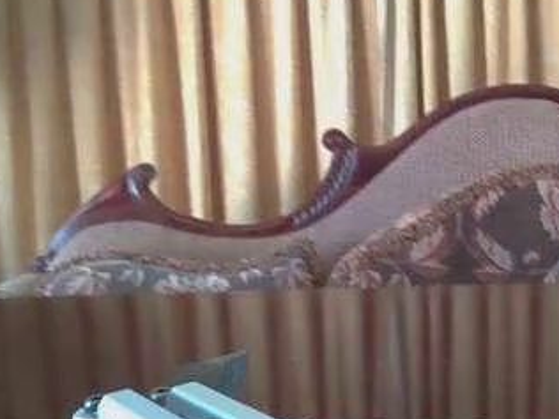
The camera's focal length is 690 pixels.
| distance camera to the spot at pixel x=246, y=2 (m) | 2.47 |
| the spot at pixel x=290, y=59 distance to camera (m) | 2.47 |
| measured depth of the spot at pixel x=115, y=232 (m) | 2.01 |
